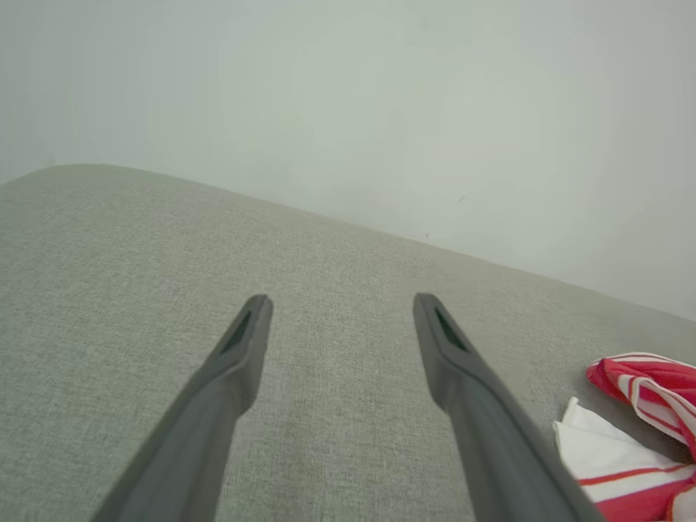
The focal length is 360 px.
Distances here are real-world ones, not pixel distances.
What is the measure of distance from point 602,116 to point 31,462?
2.761 feet

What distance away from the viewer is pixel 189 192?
15.23 inches

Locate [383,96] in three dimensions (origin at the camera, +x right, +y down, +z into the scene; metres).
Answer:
(0.060, -0.280, 0.604)

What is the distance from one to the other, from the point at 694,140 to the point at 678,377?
0.67m

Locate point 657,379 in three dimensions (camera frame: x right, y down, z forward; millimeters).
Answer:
(214, 82, 251)

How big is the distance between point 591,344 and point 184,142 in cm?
66.7

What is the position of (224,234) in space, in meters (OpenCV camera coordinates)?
(-0.112, -0.024, 0.318)

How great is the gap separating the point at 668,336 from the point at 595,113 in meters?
0.41

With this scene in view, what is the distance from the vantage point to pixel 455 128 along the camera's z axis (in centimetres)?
63.8

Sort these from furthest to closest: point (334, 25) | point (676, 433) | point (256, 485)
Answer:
point (334, 25) > point (676, 433) > point (256, 485)

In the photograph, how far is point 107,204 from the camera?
1.030 ft

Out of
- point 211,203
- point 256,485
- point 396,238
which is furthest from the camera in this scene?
point 396,238

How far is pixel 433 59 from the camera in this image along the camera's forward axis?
1.892 feet

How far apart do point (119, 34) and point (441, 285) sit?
623 mm

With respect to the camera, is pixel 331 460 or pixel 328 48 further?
pixel 328 48

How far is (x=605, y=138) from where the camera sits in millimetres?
659

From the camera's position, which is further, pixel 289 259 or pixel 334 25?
pixel 334 25

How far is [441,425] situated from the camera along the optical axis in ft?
0.69

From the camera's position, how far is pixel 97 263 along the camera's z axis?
243 millimetres

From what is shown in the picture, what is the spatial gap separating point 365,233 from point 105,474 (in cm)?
32.4

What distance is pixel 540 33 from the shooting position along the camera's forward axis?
565 mm

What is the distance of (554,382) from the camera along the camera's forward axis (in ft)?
0.91

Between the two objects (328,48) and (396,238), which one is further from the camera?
(328,48)
